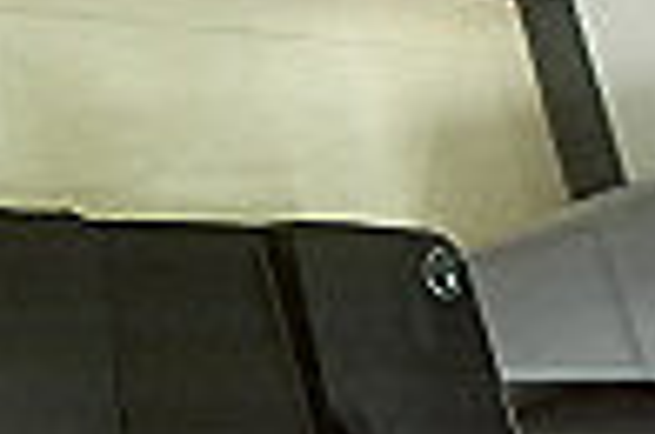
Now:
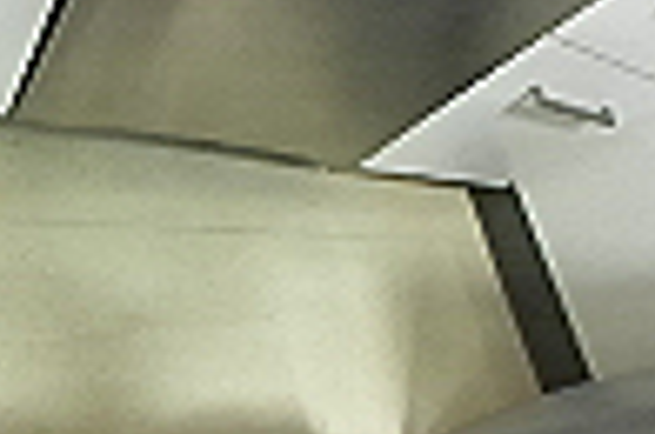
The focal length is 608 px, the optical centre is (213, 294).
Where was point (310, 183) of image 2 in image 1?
out of view
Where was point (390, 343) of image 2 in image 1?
[406, 158]
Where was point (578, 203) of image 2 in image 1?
out of view
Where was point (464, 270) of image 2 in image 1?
[501, 85]
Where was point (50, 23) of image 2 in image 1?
out of view
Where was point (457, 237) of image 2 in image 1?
[497, 48]
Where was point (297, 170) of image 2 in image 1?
out of view
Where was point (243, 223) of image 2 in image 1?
[245, 23]
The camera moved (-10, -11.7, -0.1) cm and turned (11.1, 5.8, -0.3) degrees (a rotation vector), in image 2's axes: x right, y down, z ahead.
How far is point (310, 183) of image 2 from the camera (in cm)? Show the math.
Match in image 1: out of view, so can't triangulate
Estimated depth ≈ 116.0 cm
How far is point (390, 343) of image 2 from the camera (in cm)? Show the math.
Match in image 1: (406, 158)
Lens distortion: small
Corrected for the turn = (406, 158) rotated by (-11.1, -5.8, 0.3) degrees = (337, 281)
Shift in y = 281 - 343 = -62 px
Pixels from centre = 281 - 294 = -13 px
Depth = (focal length · move down - pixels from centre · move ahead) / shift = (608 · (-11.7) - (-13) · (-0.1)) / (-62) = (-7113.6 - 1.3) / (-62) = -7114.9 / (-62) = 114.8 cm
